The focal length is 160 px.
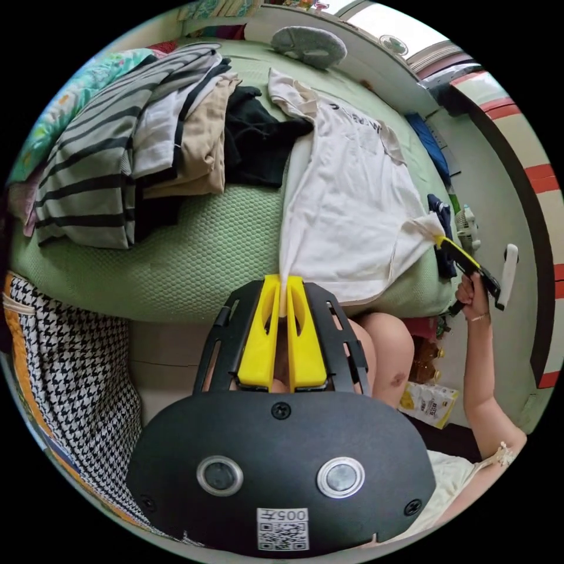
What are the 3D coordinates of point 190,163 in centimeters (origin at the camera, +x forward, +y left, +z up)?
(13.3, 10.1, 13.3)

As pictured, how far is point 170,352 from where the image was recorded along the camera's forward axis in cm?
56.8

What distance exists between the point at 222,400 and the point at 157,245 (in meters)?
0.230

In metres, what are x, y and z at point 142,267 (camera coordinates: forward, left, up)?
(0.180, 0.199, 0.026)

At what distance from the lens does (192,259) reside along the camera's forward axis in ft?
0.686

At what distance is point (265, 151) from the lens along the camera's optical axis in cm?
22.6

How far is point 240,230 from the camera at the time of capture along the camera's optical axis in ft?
0.767

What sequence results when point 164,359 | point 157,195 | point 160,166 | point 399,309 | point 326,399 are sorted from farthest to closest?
1. point 164,359
2. point 399,309
3. point 157,195
4. point 160,166
5. point 326,399

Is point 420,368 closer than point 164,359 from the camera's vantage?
No

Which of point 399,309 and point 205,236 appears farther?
point 399,309

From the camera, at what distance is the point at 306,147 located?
25.2cm

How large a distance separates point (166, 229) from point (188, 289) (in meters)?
0.093

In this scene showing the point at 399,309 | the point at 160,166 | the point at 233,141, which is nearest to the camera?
the point at 160,166

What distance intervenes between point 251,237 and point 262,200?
2.64 inches

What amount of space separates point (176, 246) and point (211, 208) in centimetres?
7.5

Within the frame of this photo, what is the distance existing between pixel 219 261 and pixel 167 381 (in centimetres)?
70.8

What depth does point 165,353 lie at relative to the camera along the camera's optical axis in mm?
559

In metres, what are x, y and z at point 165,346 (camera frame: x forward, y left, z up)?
(0.561, 0.500, -0.257)

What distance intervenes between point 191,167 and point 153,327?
0.679 m

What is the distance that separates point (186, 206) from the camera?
0.662 ft

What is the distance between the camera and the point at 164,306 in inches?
8.24

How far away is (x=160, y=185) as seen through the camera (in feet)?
0.440

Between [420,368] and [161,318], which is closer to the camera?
[161,318]
